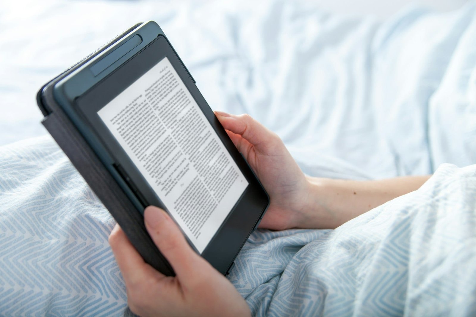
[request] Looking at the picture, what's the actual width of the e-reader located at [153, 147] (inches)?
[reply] 3.9 inches.
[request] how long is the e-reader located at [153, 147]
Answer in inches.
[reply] 6.7 inches.
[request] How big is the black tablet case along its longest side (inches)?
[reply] 5.6 inches.
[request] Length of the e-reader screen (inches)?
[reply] 4.8 inches.
